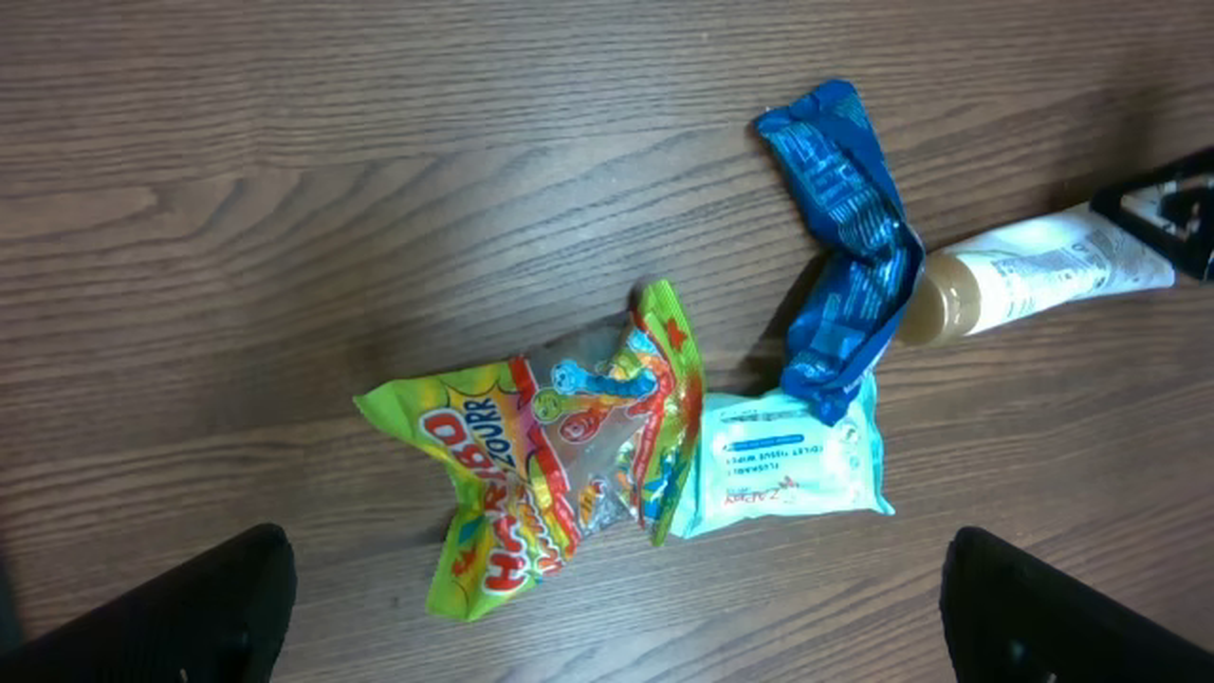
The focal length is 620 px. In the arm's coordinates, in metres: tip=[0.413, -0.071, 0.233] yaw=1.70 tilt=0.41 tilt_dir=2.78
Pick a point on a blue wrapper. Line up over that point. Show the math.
Blue wrapper: pixel (820, 135)
Spot straight below the gripper: (522, 370)
Error right in the image ≈ 0.153 m
Error up in the image ≈ 0.119 m
Image right, in the arm's axes = (cos(yaw), sin(yaw)) = (cos(1.70), sin(1.70)) = (-0.129, 0.992)
Image up, in the arm's axes = (-sin(yaw), cos(yaw)) = (-0.992, -0.129)
Move = error right * image right + error up * image up = 0.153 * (-0.129, 0.992) + 0.119 * (-0.992, -0.129) = (-0.138, 0.136) m
New position = tip + move = (0.413, -0.071) + (-0.138, 0.136) = (0.275, 0.065) m
Distance to move = sqrt((-0.138)^2 + 0.136^2) = 0.194 m
Lined up to begin with (within 0.02 m)? 0.194 >= 0.02, so no
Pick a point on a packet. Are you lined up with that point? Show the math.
Packet: pixel (782, 465)
Spot straight below the gripper: (522, 370)
Error right in the image ≈ 0.139 m
Error up in the image ≈ -0.054 m
Image right, in the arm's axes = (cos(yaw), sin(yaw)) = (cos(1.70), sin(1.70)) = (-0.129, 0.992)
Image up, in the arm's axes = (-sin(yaw), cos(yaw)) = (-0.992, -0.129)
Move = error right * image right + error up * image up = 0.139 * (-0.129, 0.992) + (-0.054) * (-0.992, -0.129) = (0.036, 0.145) m
New position = tip + move = (0.413, -0.071) + (0.036, 0.145) = (0.449, 0.074) m
Distance to move = sqrt(0.036^2 + 0.145^2) = 0.149 m
Lined up (within 0.02 m)? 0.149 >= 0.02, so no
